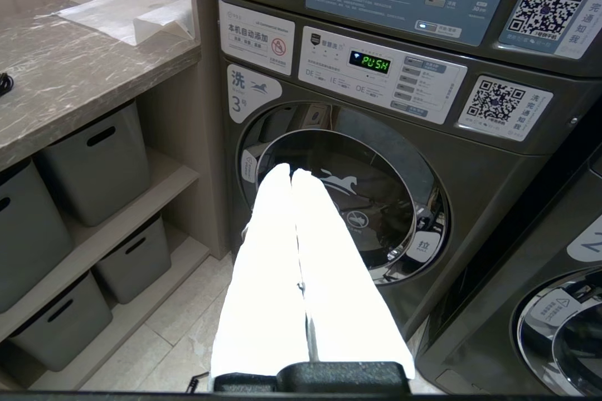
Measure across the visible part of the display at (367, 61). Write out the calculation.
Physical span ≈ 6.7 cm
Edge pixels: (350, 57), (388, 67)
Span in the image = √((388 - 350)² + (67 - 57)²) = 39 px
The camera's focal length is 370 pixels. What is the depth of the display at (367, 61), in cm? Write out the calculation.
Distance from the camera = focal length × physical span / span in the image = 370 × 6.7 / 39 = 63.6 cm
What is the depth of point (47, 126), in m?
0.617
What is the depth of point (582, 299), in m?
0.669
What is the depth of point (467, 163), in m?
0.644
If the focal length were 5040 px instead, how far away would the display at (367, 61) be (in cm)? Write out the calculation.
Distance from the camera = focal length × physical span / span in the image = 5040 × 6.7 / 39 = 865.8 cm
